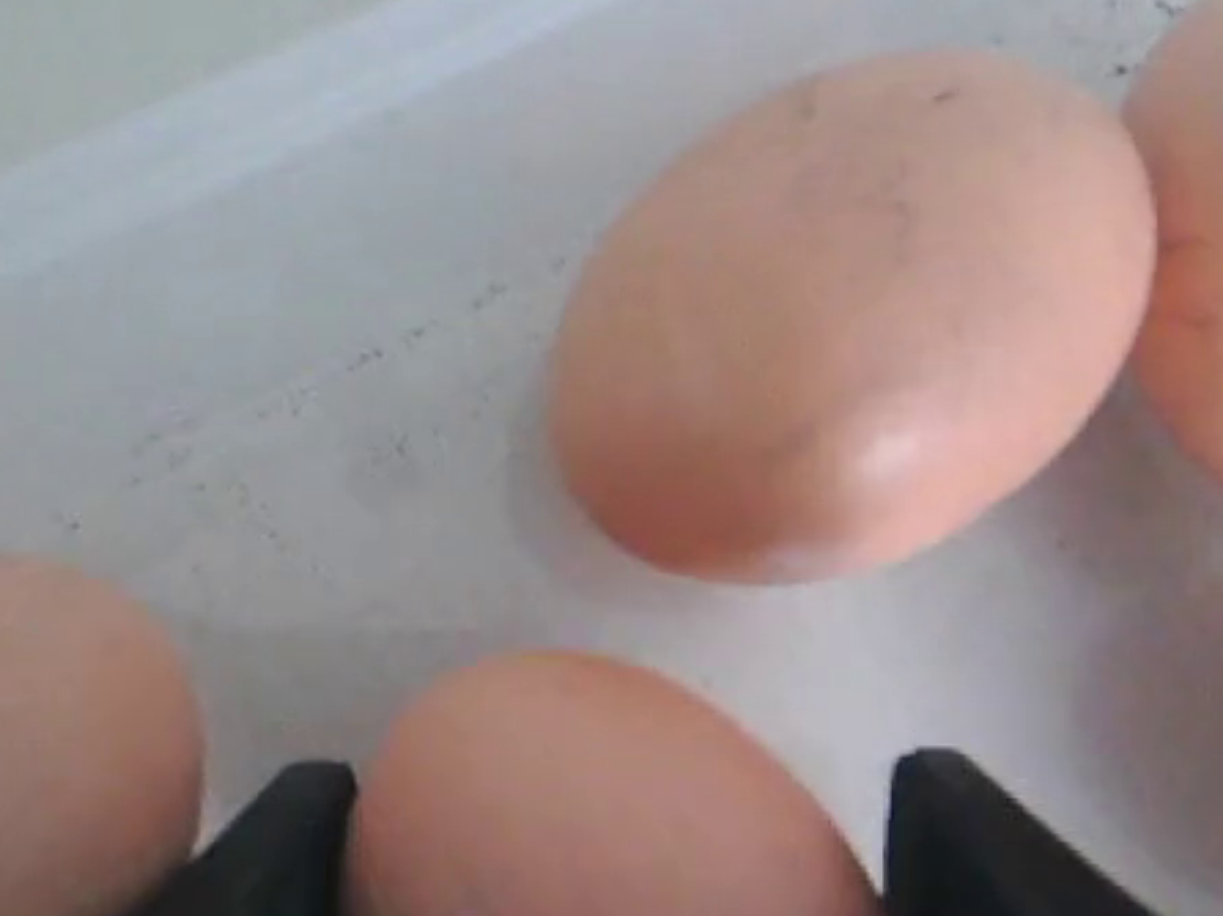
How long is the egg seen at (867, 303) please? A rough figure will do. 56 millimetres
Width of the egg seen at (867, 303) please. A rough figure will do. 39 millimetres
